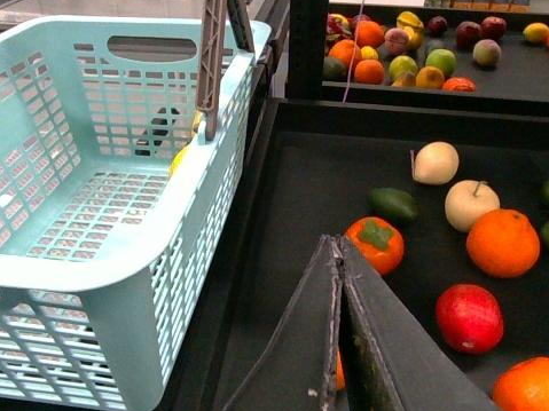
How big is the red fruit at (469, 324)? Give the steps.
Physical size: about 7.8 cm
Endpoints: (469, 284), (469, 353)
Size in the image = 353 - 284 = 69 px
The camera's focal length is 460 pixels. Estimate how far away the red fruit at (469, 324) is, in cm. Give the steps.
Depth = focal length * physical size / size in the image = 460 * 7.8 / 69 = 52.0 cm
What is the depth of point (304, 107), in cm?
95.2
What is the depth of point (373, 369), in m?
0.070
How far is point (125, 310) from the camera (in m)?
0.235
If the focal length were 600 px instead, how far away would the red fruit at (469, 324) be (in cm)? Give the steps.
Depth = focal length * physical size / size in the image = 600 * 7.8 / 69 = 67.8 cm
